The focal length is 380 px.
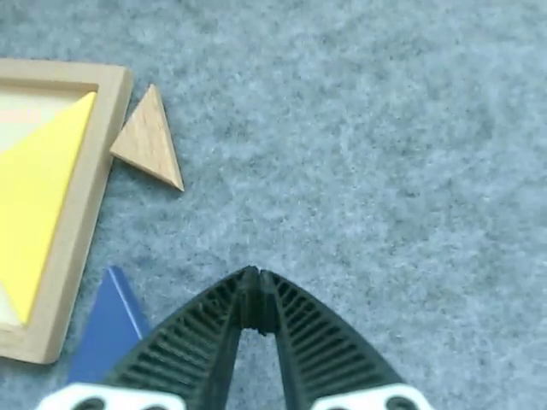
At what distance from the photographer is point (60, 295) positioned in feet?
0.467

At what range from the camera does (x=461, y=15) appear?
0.531 ft

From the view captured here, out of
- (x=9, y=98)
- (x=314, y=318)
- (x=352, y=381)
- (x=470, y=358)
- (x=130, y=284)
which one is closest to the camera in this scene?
(x=352, y=381)

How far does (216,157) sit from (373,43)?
0.082m

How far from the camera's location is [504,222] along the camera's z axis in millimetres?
138

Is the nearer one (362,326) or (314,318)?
(314,318)

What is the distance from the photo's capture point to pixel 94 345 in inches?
5.33

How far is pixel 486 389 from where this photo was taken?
127 mm

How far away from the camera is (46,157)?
157 mm

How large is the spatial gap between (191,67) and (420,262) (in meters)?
0.126

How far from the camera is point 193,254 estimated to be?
0.490ft

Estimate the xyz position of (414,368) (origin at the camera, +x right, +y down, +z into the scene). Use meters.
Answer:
(0.044, 0.055, 0.131)

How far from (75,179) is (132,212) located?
0.082ft

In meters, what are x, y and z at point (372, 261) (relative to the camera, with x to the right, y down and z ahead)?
(0.032, 0.021, 0.141)

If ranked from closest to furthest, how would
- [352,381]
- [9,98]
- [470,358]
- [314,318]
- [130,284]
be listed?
[352,381] < [314,318] < [470,358] < [130,284] < [9,98]

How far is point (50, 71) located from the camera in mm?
168

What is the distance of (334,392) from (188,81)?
14.0 cm

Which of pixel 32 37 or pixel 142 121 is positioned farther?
pixel 32 37

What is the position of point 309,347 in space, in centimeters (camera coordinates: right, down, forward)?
(0.6, 3.3, 9.1)

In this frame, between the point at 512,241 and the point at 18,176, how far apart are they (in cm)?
19.1

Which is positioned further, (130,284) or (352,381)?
(130,284)

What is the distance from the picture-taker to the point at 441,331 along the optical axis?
0.133m
